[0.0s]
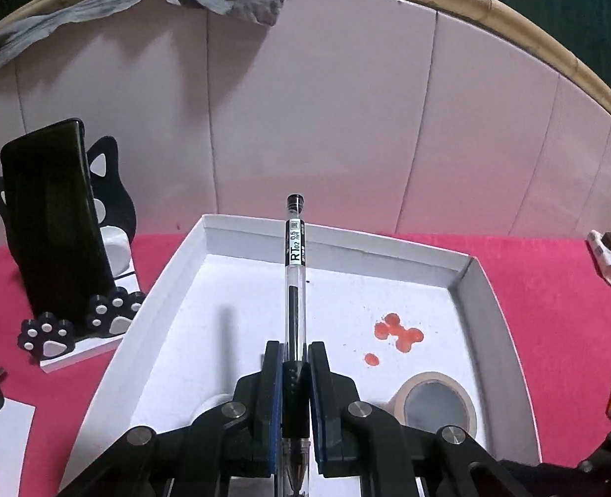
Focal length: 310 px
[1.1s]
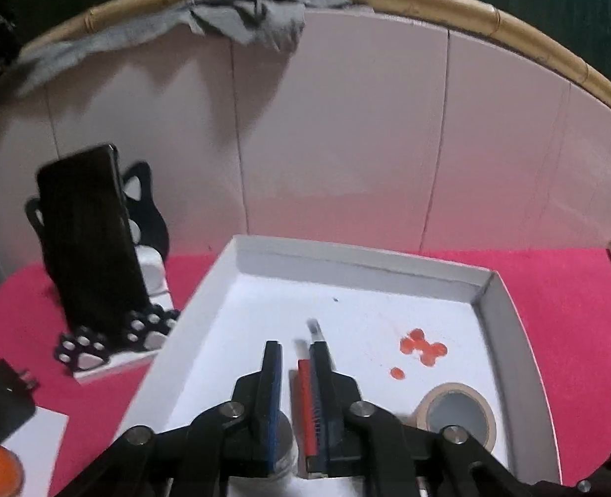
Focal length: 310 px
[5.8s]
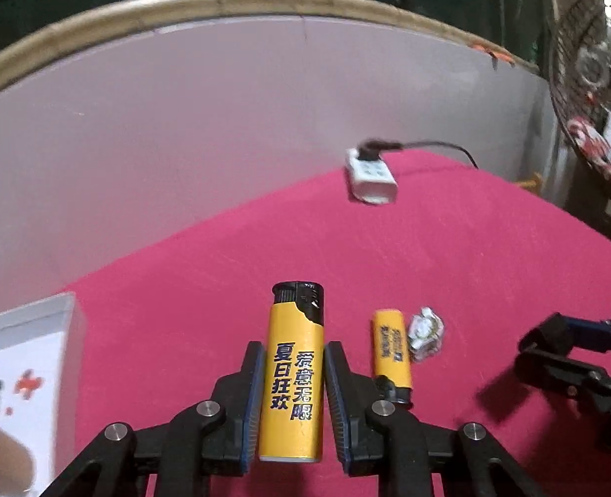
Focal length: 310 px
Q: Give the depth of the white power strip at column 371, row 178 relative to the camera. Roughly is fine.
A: Roughly 15 inches
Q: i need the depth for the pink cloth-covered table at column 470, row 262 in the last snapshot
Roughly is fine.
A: Roughly 11 inches
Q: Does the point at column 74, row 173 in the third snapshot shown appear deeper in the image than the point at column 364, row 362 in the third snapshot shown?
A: Yes
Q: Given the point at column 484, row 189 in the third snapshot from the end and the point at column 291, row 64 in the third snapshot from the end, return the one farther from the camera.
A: The point at column 484, row 189 in the third snapshot from the end
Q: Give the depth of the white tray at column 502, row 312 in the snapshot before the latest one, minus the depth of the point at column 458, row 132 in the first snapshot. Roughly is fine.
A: -2 inches
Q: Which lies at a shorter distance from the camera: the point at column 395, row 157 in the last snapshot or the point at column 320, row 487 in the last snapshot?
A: The point at column 320, row 487 in the last snapshot
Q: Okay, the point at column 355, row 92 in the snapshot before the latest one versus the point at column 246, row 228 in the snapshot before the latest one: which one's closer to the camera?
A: The point at column 355, row 92 in the snapshot before the latest one
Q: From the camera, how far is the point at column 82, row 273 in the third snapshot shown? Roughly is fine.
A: Roughly 12 inches
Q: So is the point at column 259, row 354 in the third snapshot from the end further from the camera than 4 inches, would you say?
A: Yes
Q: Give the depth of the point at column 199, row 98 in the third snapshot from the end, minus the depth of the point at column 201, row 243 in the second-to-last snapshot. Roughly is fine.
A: -3 inches
